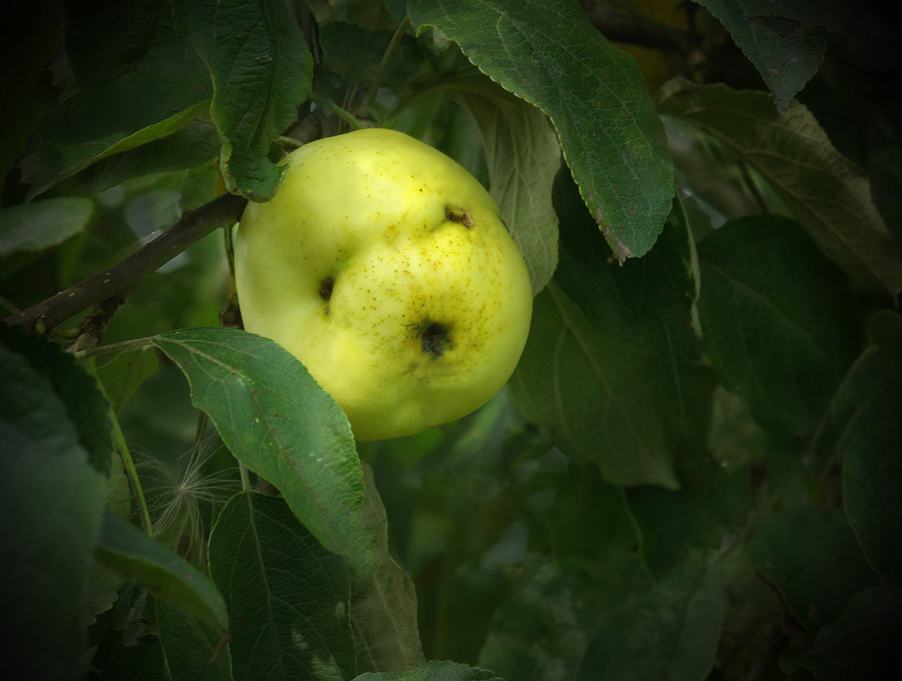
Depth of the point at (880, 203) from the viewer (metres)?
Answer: Maybe 0.324 metres.
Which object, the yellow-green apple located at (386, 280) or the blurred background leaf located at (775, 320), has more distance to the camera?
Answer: That's the blurred background leaf.
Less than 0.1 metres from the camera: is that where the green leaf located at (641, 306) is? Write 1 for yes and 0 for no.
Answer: 0
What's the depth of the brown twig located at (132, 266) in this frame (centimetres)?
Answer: 25.2 centimetres, roughly.
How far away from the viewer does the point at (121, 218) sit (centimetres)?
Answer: Maybe 42.3 centimetres.
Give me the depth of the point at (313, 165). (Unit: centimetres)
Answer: 25.2 centimetres, roughly.
